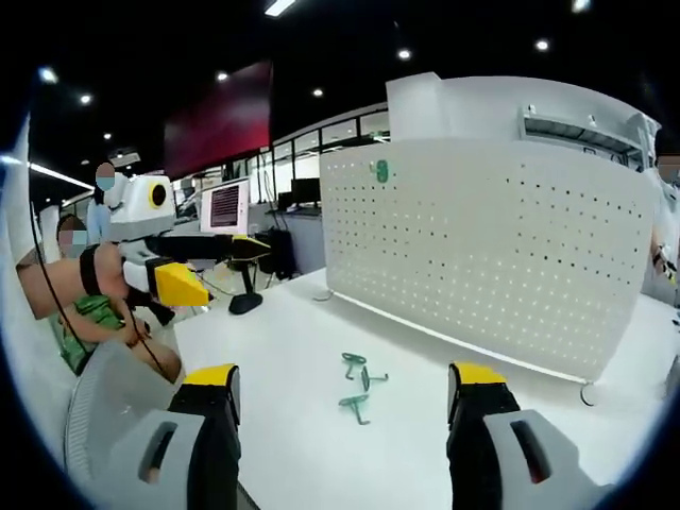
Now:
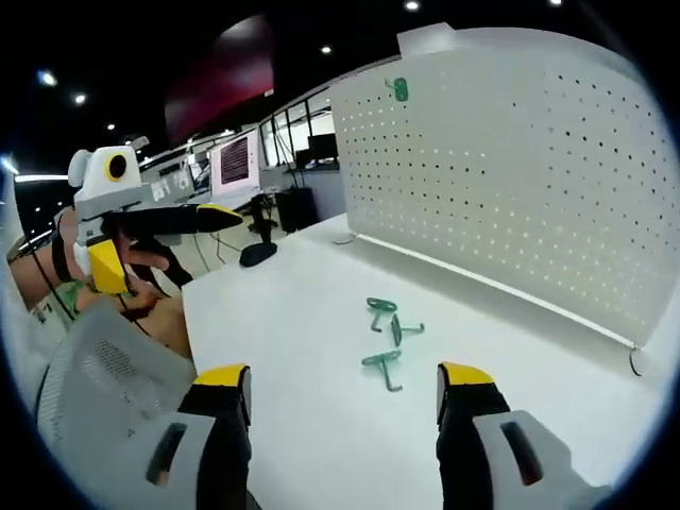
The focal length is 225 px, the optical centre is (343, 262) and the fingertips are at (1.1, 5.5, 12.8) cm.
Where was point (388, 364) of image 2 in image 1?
[359, 405]
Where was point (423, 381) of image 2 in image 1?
[387, 418]
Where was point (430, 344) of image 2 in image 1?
[393, 390]
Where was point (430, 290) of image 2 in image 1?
[394, 345]
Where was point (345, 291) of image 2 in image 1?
[322, 344]
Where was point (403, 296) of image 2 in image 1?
[370, 350]
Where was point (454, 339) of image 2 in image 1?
[412, 386]
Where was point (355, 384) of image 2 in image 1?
[332, 420]
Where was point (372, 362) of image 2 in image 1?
[346, 403]
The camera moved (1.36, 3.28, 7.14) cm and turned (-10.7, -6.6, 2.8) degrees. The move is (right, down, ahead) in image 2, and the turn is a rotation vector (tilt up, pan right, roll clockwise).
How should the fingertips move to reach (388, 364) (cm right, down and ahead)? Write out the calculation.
Match in image 1: (359, 405)
Lens distortion: too large to triangulate
Depth by eye ≈ 23.1 cm
Right of the camera ≈ 5.0 cm
Down from the camera ≈ 11.4 cm
Offset = (right, down, depth) − fingertips = (5.0, 11.4, 23.1) − (1.1, 5.5, 12.8) = (3.9, 5.9, 10.3) cm
Between the fingers? no
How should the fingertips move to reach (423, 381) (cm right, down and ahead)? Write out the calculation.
Match in image 1: (387, 418)
Lens distortion: too large to triangulate
Depth by eye ≈ 20.3 cm
Right of the camera ≈ 8.4 cm
Down from the camera ≈ 12.6 cm
Offset = (right, down, depth) − fingertips = (8.4, 12.6, 20.3) − (1.1, 5.5, 12.8) = (7.3, 7.1, 7.5) cm
Between the fingers? no
